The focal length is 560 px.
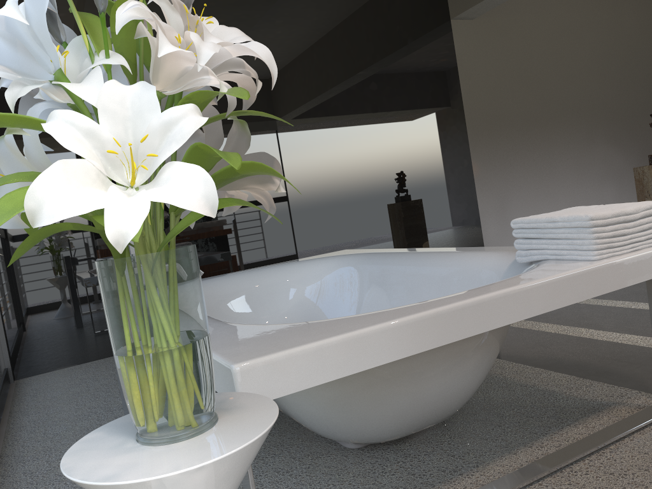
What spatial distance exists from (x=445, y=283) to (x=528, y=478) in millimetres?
940

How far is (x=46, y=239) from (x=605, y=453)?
3.44 m

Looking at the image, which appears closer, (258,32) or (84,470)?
(84,470)

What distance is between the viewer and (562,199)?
19.2 feet

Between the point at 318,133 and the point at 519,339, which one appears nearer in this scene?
the point at 519,339

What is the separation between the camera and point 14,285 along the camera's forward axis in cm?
362

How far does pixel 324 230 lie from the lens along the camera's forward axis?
462 cm

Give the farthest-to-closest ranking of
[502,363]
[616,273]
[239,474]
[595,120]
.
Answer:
[595,120] > [502,363] > [616,273] > [239,474]

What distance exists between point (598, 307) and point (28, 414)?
9.80ft

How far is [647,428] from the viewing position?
1.60 meters

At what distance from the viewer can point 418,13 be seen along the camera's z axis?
5099 millimetres

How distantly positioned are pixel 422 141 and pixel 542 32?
196 cm

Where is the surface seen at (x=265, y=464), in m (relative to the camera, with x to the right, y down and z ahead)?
(-0.19, 0.71, 1.77)

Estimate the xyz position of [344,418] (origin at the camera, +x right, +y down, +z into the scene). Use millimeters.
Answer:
(51, 504, 1582)

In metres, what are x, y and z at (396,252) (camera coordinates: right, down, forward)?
(0.34, 0.06, 2.68)

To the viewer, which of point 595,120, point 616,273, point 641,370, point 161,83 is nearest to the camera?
point 161,83

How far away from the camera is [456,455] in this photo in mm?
1627

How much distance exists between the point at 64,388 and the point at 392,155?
3.12 m

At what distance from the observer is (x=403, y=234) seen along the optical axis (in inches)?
195

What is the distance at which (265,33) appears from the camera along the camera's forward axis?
4430 millimetres

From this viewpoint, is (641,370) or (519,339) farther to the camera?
(519,339)

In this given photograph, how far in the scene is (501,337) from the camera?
167 cm

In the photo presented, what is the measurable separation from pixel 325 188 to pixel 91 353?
2139 mm
